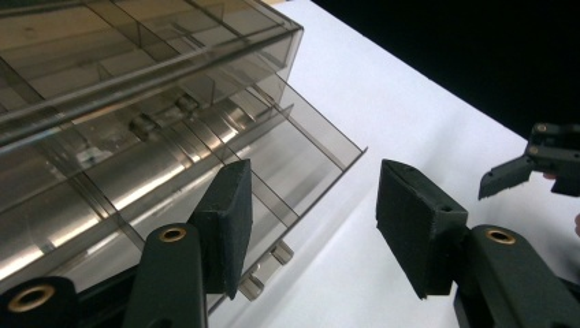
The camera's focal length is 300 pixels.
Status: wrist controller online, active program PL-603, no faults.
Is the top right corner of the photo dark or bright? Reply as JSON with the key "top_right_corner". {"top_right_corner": "dark"}
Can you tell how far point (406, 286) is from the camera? 22.6 centimetres.
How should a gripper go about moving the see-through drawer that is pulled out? Grip it gently by its small knobs and slide it straight along its track, without forcing the thin plastic.
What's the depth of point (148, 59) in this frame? 18.9 centimetres.
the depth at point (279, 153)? 27.2 centimetres.
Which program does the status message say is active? PL-603
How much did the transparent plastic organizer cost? I can't tell its price from the photo.
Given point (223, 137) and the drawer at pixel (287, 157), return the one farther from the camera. The drawer at pixel (287, 157).
